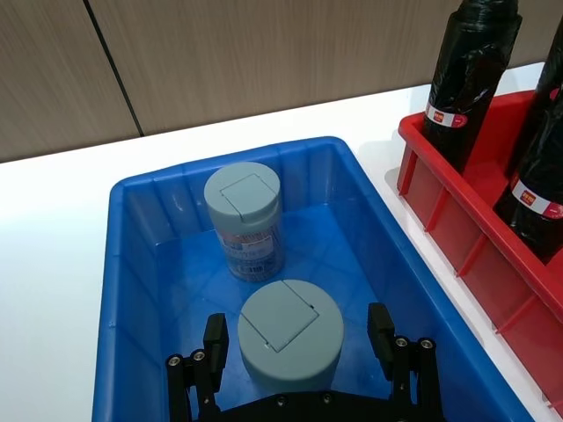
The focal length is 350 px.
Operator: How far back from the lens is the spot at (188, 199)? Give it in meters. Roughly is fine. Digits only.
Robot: 0.26
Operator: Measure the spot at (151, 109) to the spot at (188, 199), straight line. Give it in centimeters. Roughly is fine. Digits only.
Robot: 18
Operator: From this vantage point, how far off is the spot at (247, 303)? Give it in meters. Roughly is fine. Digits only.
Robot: 0.17
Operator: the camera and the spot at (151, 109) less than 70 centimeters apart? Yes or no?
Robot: yes
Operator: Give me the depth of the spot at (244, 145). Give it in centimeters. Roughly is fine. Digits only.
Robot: 39
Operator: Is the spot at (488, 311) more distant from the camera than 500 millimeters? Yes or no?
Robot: no
